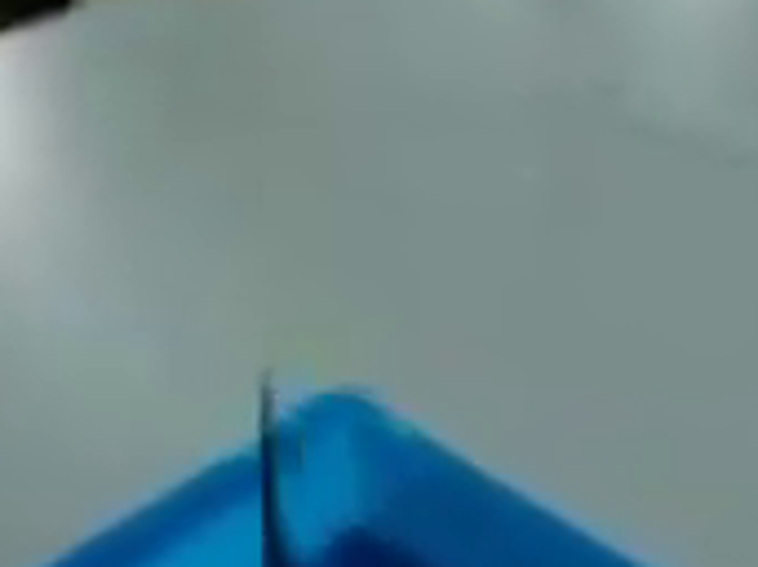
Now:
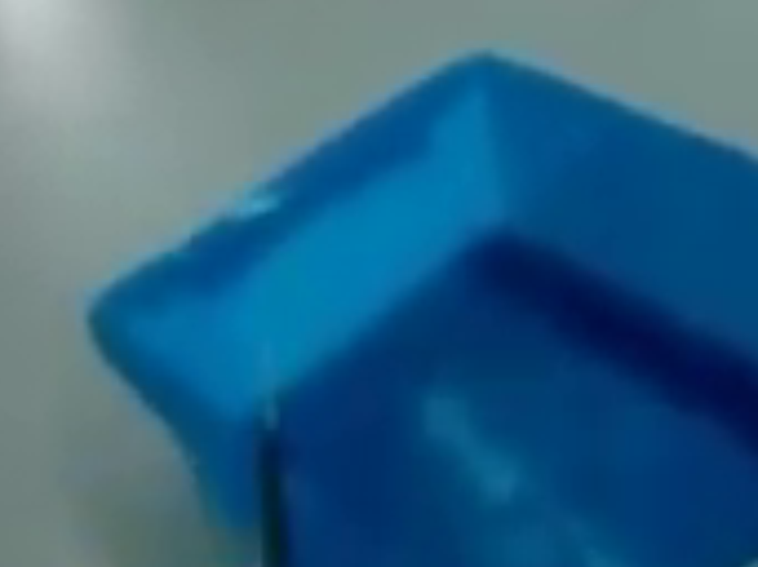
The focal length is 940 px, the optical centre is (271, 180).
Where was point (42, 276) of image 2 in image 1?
out of view
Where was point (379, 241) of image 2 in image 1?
[266, 536]
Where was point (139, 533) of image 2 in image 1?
out of view
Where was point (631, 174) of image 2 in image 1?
[492, 497]
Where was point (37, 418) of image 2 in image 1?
out of view
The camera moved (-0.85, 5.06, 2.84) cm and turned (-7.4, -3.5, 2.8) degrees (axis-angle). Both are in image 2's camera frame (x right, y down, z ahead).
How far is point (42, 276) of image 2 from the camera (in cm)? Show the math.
In image 1: out of view, so can't triangulate
Depth by eye ~ 29.3 cm
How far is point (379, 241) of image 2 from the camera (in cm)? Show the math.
In image 1: (266, 536)
Lens distortion: too large to triangulate
Depth by eye ~ 22.9 cm
